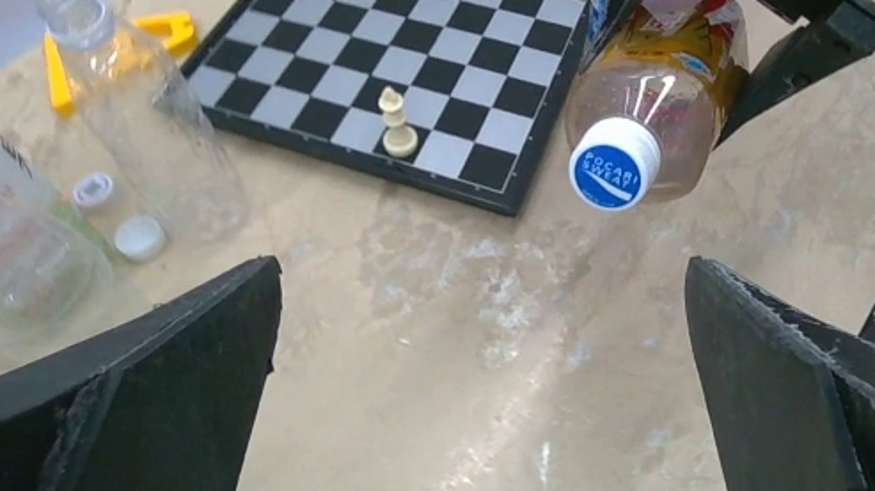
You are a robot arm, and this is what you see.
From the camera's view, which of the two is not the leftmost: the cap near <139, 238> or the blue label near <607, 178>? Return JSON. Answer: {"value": "the blue label"}
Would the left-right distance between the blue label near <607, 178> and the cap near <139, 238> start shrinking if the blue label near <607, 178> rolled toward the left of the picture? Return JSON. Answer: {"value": "yes"}
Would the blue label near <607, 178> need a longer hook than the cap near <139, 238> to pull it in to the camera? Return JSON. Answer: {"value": "no"}
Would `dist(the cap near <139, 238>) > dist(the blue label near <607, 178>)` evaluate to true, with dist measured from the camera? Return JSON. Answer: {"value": "yes"}
